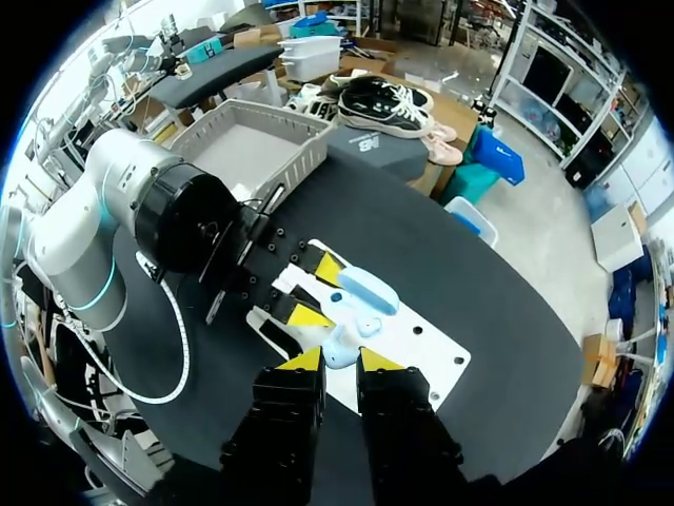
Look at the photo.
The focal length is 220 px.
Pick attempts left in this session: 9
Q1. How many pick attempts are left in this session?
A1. There are 9 pick attempts left.

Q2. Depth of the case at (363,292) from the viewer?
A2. 15 cm or so.

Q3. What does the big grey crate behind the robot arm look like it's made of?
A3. It looks like plastic.

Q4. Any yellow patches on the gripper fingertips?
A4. Yes, the fingertips have yellow patches on them.

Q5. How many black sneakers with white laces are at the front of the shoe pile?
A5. There is one black sneaker with white laces at the front.

